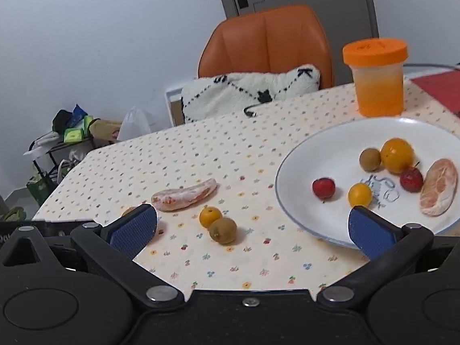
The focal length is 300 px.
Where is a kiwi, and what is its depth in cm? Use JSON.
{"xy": [370, 159], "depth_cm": 30.9}
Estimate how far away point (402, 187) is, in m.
0.278
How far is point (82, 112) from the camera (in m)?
1.795
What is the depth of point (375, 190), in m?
0.288
